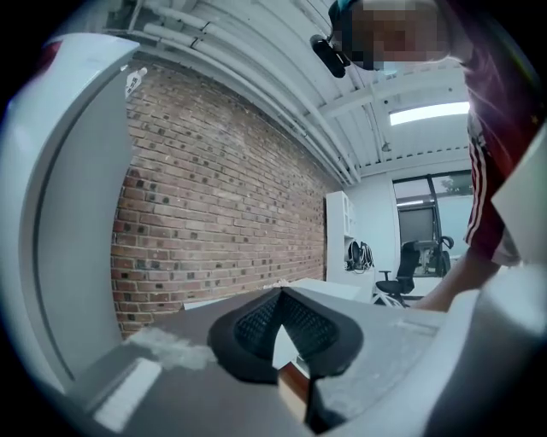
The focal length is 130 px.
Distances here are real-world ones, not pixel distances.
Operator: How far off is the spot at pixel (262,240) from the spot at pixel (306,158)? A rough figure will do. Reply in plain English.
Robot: In the real scene, the spot at pixel (306,158) and the spot at pixel (262,240) are separated by 135 centimetres, point to point.
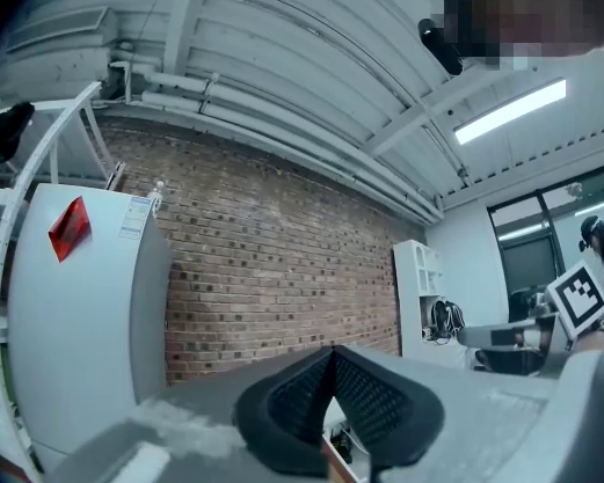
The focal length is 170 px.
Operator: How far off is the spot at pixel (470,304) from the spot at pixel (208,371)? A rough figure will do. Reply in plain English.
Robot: In the real scene, the spot at pixel (208,371) and the spot at pixel (470,304) are separated by 302 centimetres, point to point.
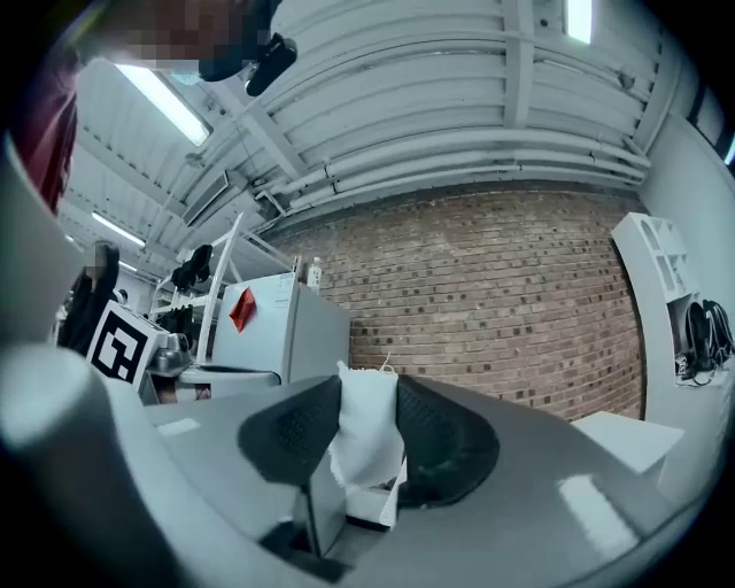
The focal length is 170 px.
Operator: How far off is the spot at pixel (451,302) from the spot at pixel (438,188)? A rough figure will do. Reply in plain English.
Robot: In the real scene, the spot at pixel (438,188) and the spot at pixel (451,302) are separated by 98 centimetres, point to point.
